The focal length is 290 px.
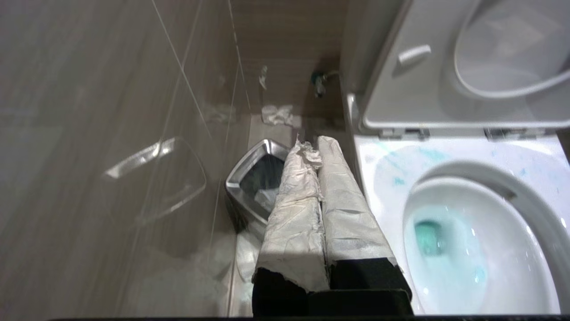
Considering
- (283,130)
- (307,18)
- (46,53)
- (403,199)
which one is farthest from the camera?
(283,130)

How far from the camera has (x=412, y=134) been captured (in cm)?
54.6

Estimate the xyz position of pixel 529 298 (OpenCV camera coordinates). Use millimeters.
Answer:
(436, 238, 518)

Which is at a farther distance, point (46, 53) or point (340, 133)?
point (340, 133)

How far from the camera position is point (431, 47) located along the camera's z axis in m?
0.401

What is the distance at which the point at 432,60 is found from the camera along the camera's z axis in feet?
1.371

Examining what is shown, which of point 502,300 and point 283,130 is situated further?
point 283,130

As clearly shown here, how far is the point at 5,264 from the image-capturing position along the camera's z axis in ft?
0.520

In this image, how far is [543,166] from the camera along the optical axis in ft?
1.756

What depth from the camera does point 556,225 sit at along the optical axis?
1.634 ft

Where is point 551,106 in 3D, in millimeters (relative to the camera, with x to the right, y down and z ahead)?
(456, -105, 495)

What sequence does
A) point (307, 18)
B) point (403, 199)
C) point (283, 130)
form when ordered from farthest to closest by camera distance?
point (283, 130) > point (307, 18) > point (403, 199)

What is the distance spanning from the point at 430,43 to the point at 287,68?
544 millimetres

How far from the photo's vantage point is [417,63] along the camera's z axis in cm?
42.2

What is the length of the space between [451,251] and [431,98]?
0.355 meters

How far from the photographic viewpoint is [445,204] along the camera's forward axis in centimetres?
63.6

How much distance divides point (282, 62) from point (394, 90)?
1.572ft

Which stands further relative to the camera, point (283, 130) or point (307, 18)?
point (283, 130)

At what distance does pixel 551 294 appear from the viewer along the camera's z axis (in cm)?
49.7

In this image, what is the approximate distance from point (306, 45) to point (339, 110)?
0.307 m

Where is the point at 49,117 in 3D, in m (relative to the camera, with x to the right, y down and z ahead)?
(-0.153, -0.032, 0.182)

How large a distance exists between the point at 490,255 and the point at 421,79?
40.5cm

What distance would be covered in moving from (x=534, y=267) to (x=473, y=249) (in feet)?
0.330
